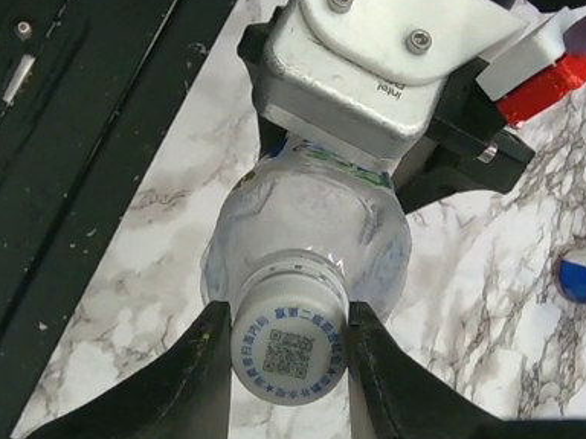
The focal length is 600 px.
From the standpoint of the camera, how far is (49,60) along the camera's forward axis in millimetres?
421

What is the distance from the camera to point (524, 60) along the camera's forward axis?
12.1 cm

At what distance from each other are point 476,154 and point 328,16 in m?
0.05

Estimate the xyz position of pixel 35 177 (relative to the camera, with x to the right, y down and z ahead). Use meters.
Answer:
(-0.175, -0.028, 0.414)

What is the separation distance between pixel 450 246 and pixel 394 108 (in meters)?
0.39

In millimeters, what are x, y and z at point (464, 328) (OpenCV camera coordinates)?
(147, 93, 504)

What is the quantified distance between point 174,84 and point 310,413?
0.883 feet

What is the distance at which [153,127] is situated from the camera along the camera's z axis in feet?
1.45

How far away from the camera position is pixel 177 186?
44.1 centimetres

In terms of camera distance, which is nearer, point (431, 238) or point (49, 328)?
point (49, 328)

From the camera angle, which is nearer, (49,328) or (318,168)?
(318,168)

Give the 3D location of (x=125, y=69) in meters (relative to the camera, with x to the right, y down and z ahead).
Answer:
(-0.120, -0.108, 0.438)

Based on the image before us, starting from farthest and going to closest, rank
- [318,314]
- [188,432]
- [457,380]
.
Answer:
[457,380] > [318,314] > [188,432]

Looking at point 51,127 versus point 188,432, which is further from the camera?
point 51,127

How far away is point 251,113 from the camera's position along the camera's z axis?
46.2 cm

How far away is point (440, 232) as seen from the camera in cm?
50.3

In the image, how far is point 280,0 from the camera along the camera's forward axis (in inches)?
18.76

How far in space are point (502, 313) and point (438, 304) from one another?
65mm

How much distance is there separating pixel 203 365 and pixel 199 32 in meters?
0.40

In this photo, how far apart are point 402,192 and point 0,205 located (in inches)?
11.26

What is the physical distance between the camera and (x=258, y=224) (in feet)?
0.58

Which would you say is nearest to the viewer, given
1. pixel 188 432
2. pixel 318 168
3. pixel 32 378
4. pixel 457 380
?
pixel 188 432

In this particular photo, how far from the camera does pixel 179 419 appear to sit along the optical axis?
0.259 ft
